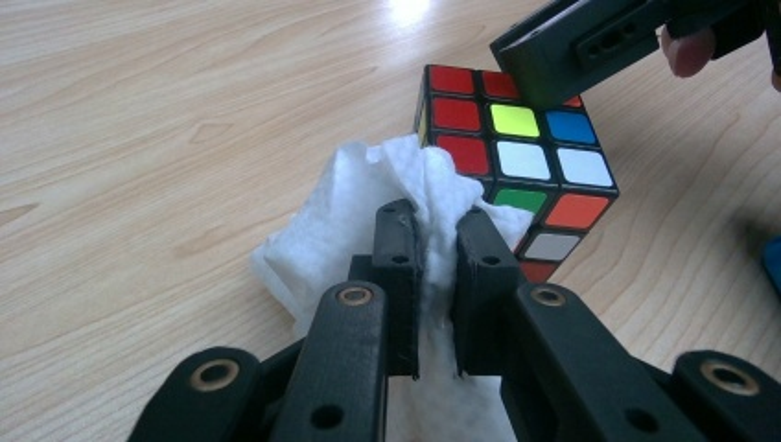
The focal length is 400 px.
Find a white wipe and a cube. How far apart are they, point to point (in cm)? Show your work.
White wipe: pixel (446, 407), depth ≈ 8.6 cm
Cube: pixel (527, 150), depth ≈ 10.6 cm
Difference in the image plane ≈ 6.4 cm
Depth difference = 10.6 - 8.6 = 2.0 cm
Straight-line distance = sqrt(difference in the image plane^2 + depth difference^2) = sqrt(6.4^2 + 2.0^2) = 6.7 cm
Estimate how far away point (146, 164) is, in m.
0.176
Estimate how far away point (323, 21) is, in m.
0.265
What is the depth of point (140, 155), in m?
0.179
